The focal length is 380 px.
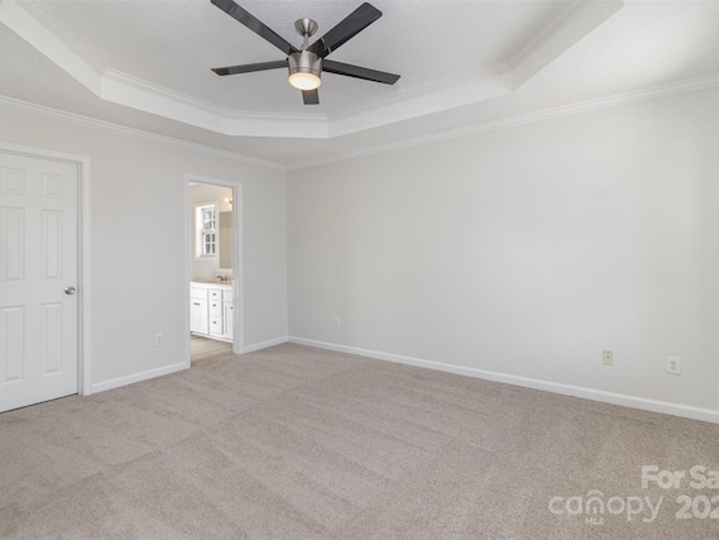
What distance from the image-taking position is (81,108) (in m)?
3.20

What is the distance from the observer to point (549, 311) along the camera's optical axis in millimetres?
3351

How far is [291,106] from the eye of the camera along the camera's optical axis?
12.4ft

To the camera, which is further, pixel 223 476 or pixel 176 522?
pixel 223 476

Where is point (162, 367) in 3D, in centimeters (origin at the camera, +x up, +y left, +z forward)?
(-102, 206, 404)

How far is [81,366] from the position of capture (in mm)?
3484

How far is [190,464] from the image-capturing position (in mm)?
2291

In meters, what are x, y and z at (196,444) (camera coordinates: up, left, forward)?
(-1.15, 1.07, 2.54)

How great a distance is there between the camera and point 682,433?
2.55 metres

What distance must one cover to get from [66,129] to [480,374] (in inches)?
173

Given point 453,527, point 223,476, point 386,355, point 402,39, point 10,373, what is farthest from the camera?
point 386,355

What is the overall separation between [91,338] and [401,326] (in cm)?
302

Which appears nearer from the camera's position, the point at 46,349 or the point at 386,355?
the point at 46,349

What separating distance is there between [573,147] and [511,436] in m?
2.39

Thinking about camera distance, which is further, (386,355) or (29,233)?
(386,355)

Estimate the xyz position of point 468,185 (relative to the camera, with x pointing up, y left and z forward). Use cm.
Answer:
(84, -109, 378)

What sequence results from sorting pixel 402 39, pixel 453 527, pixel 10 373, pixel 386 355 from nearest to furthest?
1. pixel 453 527
2. pixel 402 39
3. pixel 10 373
4. pixel 386 355

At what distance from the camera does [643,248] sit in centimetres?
291

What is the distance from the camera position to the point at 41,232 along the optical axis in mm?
3254

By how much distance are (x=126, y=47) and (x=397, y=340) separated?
3544mm

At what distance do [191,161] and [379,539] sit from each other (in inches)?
159

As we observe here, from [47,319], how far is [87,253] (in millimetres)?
632

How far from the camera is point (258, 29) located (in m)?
2.01
